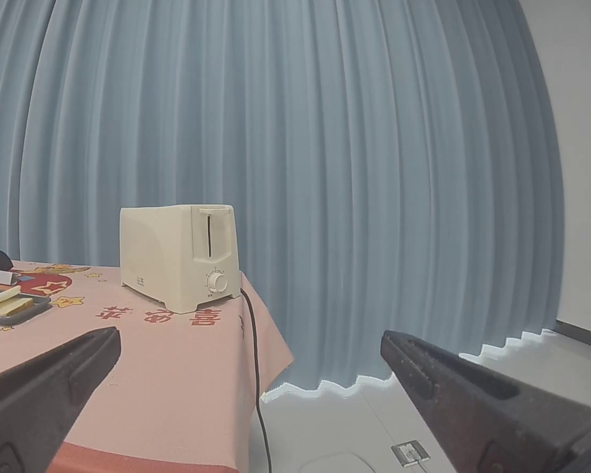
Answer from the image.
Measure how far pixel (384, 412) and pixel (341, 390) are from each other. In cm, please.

25.2 cm

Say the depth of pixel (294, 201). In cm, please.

123.9 cm

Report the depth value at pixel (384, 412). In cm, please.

118.1 cm

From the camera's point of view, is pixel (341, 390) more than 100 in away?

No

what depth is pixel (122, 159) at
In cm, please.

106.8 cm

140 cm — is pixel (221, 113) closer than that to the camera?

Yes

